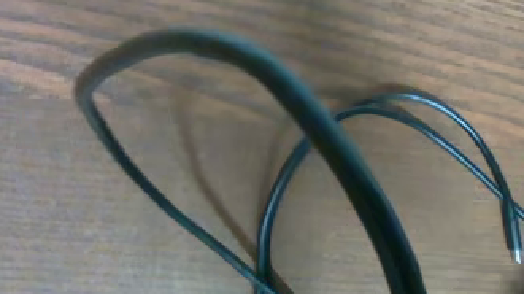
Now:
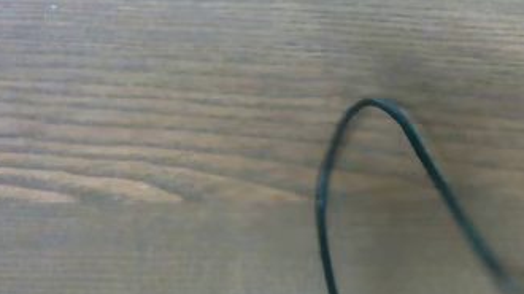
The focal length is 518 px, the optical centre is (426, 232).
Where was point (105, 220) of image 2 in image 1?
[4, 115]
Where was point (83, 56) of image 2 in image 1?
out of view
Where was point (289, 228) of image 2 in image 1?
[242, 149]
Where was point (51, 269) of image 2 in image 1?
out of view
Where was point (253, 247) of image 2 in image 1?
[198, 167]
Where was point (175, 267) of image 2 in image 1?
[100, 182]
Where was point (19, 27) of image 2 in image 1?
out of view
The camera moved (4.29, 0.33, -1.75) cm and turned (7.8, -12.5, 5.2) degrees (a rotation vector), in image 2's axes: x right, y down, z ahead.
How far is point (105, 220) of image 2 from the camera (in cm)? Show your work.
In image 1: (4, 115)
Lens distortion: too large to triangulate
Depth ≈ 29.5 cm
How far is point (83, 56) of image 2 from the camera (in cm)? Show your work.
In image 1: out of view, so can't triangulate
Depth ≈ 32.3 cm
